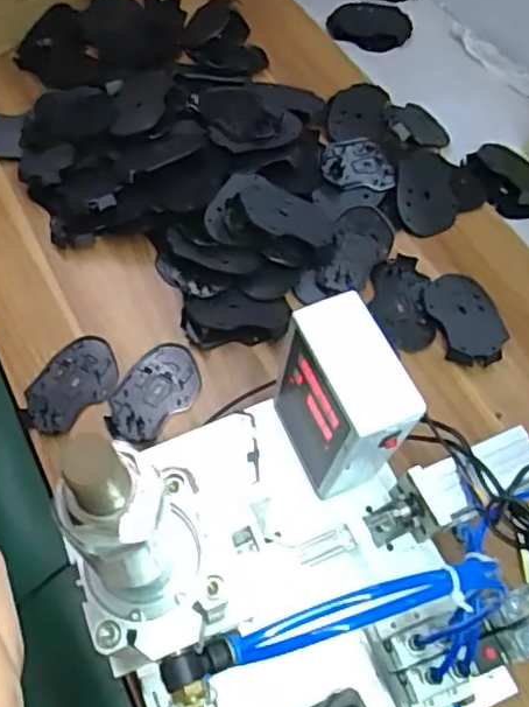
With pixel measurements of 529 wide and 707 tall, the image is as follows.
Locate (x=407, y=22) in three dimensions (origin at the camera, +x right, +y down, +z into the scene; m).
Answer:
(0.221, -0.514, 1.014)

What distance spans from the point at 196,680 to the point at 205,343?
1.526 feet

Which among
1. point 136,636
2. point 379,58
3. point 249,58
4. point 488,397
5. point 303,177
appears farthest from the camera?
point 379,58

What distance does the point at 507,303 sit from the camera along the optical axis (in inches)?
31.01

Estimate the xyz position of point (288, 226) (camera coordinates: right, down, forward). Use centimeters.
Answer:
(2.6, -14.3, 73.9)

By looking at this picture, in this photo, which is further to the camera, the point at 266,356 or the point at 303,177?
the point at 303,177

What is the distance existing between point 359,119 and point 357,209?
0.153 metres

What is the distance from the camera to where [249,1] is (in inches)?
39.79

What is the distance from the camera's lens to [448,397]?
706 millimetres

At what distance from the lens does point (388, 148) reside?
846mm

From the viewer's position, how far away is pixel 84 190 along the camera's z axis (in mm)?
747

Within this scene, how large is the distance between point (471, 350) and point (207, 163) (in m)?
0.360

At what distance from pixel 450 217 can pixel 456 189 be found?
0.152 ft

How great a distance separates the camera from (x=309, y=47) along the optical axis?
3.227 ft

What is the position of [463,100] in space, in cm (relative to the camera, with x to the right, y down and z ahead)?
(28.4, -36.5, 95.7)

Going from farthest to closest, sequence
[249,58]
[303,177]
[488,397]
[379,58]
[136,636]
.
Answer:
[379,58] → [249,58] → [303,177] → [488,397] → [136,636]

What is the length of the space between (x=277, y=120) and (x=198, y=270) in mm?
232

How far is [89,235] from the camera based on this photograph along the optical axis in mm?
753

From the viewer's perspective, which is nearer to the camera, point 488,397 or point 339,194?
point 488,397

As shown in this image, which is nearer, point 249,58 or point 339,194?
point 339,194

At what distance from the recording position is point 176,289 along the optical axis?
73.8 cm

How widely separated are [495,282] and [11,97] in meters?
0.665

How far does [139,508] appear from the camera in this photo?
20.1cm
